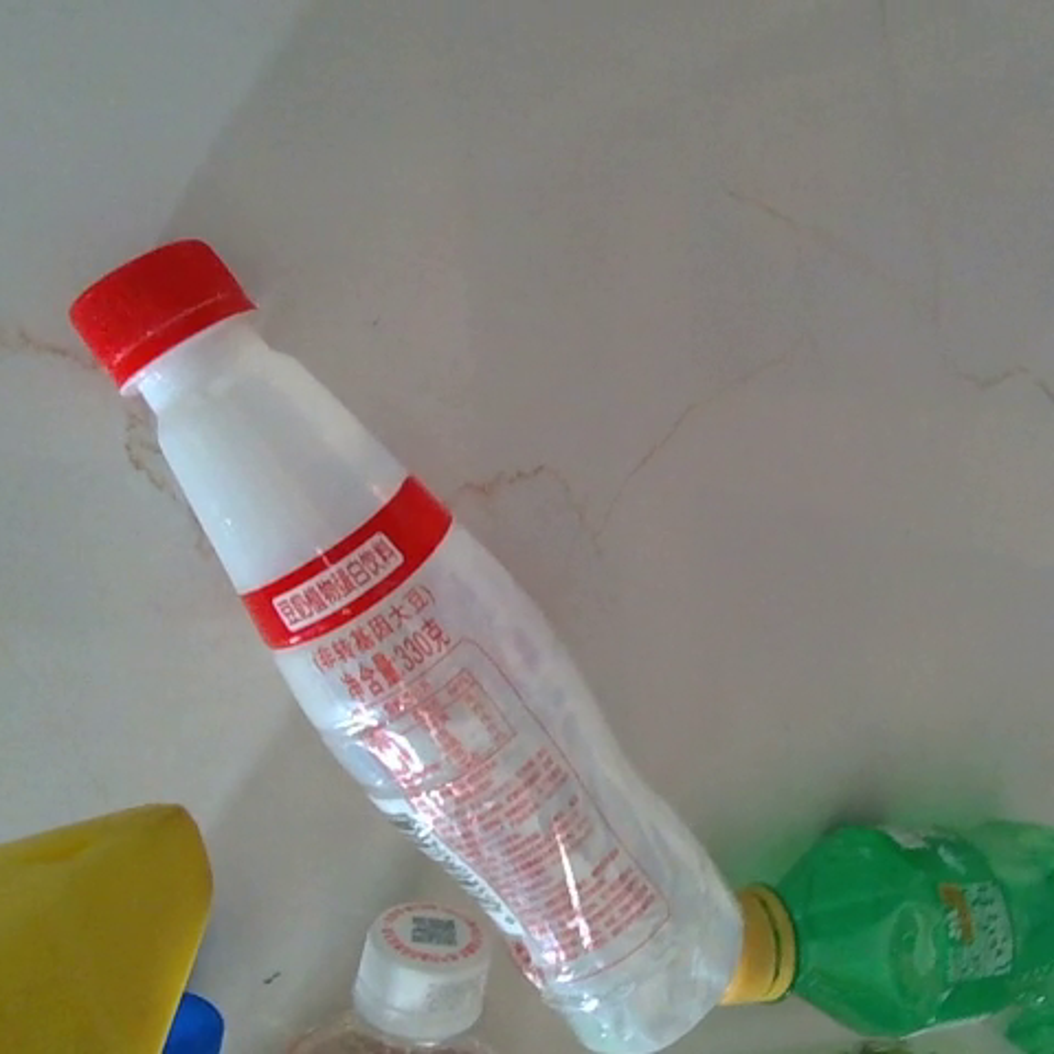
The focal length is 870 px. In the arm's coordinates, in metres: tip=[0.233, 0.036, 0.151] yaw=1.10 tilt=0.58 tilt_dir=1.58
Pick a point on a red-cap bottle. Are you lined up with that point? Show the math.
Red-cap bottle: pixel (422, 681)
Where the gripper would land: (409, 635)
Gap right in the picture ≈ 0.001 m
Gap up in the picture ≈ -0.009 m
Picture right, in the arm's axes = (cos(yaw), sin(yaw)) = (cos(1.10), sin(1.10)) = (0.454, 0.891)
Picture up, in the arm's axes = (-sin(yaw), cos(yaw)) = (-0.891, 0.454)
Move = gap right · picture right + gap up · picture up = 0.001 · (0.454, 0.891) + (-0.009) · (-0.891, 0.454) = (0.008, -0.003) m
Goal = tip + move = (0.233, 0.036) + (0.008, -0.003) = (0.241, 0.033) m
Length of the move = √(0.008² + (-0.003)²) = 0.009 m
Lined up (within 0.02 m)? 0.009 < 0.02, so yes
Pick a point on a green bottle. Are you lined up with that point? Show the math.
Green bottle: pixel (905, 923)
Where the gripper would land: (409, 635)
Gap right in the picture ≈ 0.139 m
Gap up in the picture ≈ -0.112 m
Picture right, in the arm's axes = (cos(yaw), sin(yaw)) = (cos(1.10), sin(1.10)) = (0.454, 0.891)
Picture up, in the arm's axes = (-sin(yaw), cos(yaw)) = (-0.891, 0.454)
Move = gap right · picture right + gap up · picture up = 0.139 · (0.454, 0.891) + (-0.112) · (-0.891, 0.454) = (0.163, 0.073) m
Goal = tip + move = (0.233, 0.036) + (0.163, 0.073) = (0.396, 0.109) m
Length of the move = √(0.163² + 0.073²) = 0.179 m
Lined up (within 0.02 m)? 0.179 ≥ 0.02, so no
